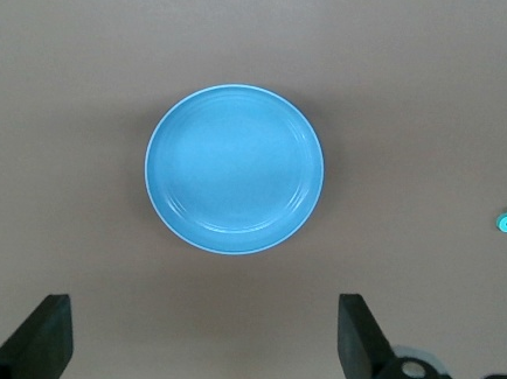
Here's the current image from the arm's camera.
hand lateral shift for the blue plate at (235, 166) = 1.0 centimetres to the right
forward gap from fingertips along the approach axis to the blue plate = 35.4 centimetres
